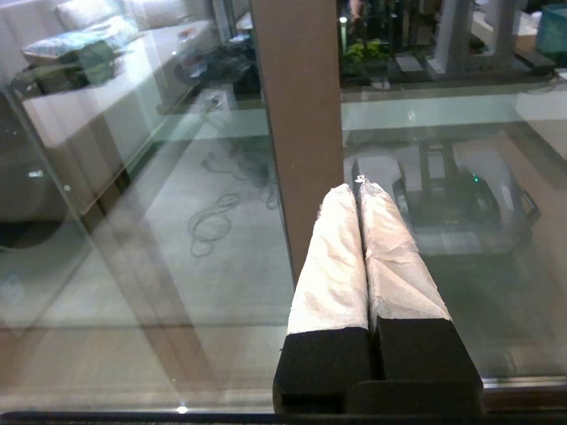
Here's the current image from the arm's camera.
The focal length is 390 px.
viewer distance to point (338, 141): 42 centimetres
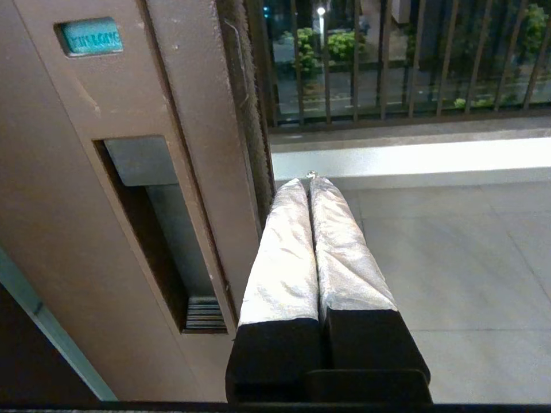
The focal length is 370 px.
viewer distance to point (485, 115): 174 centimetres
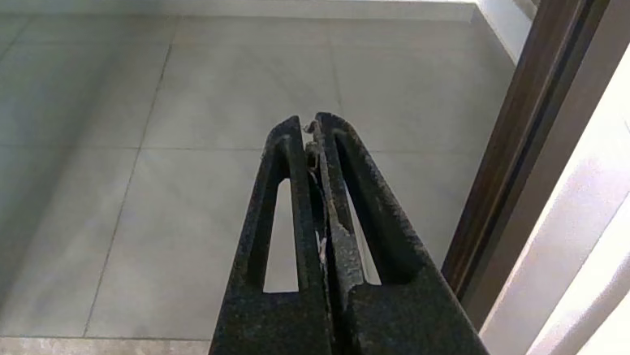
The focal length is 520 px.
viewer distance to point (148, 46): 166 centimetres
